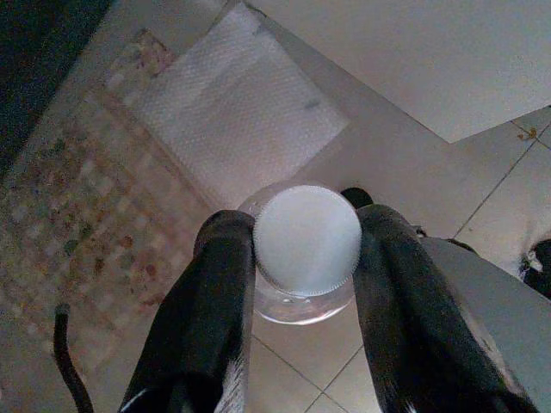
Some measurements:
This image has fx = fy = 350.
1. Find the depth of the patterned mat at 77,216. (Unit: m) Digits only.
0.69
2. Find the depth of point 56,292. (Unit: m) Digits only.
0.71
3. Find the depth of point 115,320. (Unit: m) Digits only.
0.70
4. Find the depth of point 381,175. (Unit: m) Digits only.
0.60
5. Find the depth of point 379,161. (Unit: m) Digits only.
0.60
